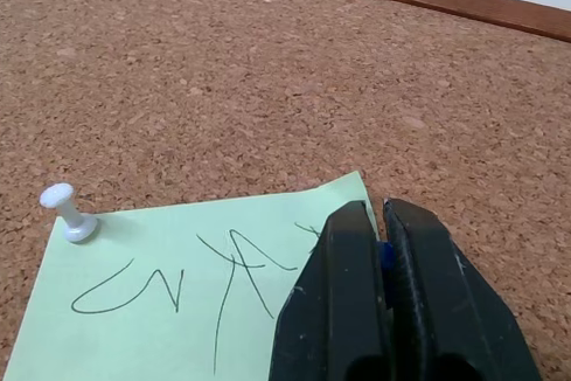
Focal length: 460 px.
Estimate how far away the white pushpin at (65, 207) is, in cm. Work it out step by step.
Real size ~ 1.4 cm
Edge pixels: (49, 186), (88, 237)
Apparent size = sqrt((88 - 49)**2 + (237 - 186)**2) = 64 px
Depth = focal length * real size / apparent size = 460 * 1.4 / 64 = 10.1 cm
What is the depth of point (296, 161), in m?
0.122
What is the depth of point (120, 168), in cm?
12.1
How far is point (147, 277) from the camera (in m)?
0.100
